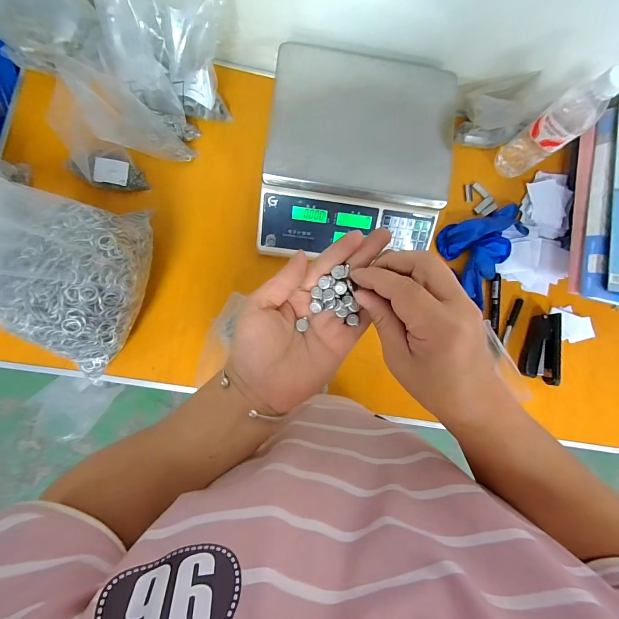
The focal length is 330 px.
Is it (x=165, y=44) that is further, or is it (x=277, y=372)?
(x=165, y=44)

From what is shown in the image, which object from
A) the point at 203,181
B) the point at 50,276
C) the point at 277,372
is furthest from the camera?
the point at 203,181

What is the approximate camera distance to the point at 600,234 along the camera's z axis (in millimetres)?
508

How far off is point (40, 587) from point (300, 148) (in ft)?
1.678

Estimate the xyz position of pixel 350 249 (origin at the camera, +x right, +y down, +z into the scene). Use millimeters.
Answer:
(30, -44, 239)

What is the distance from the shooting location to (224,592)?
0.138 meters

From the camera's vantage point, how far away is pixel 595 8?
19.11 inches

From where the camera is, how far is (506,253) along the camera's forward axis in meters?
0.580

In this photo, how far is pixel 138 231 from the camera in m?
0.490

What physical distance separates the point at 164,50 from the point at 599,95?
625 millimetres

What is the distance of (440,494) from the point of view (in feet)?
0.721

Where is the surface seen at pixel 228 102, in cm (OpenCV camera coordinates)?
(-14.6, -37.6, 59.4)

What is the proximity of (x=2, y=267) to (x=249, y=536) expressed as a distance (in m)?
0.460

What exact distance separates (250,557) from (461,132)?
71.0 cm

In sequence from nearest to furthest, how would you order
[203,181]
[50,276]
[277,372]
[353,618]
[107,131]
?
[353,618]
[277,372]
[50,276]
[107,131]
[203,181]

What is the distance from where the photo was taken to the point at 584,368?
589mm

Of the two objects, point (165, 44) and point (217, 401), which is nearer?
point (217, 401)

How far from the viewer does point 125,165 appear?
537 millimetres

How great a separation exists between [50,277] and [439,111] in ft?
1.949

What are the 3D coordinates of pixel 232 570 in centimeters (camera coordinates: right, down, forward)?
(-3.5, 11.6, 14.6)

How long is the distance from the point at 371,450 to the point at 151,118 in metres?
0.575

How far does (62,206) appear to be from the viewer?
42.2 centimetres
